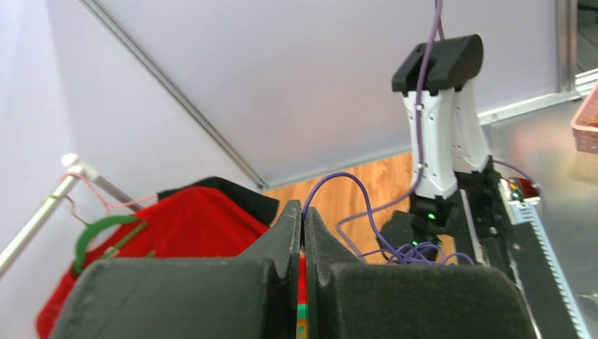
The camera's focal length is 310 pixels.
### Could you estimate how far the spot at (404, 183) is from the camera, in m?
0.854 m

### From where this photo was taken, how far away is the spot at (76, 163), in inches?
22.8 in

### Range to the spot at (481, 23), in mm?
717 mm

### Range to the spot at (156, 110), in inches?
36.6 in

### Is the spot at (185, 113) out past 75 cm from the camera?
Yep

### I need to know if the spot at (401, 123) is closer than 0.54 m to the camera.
Nope

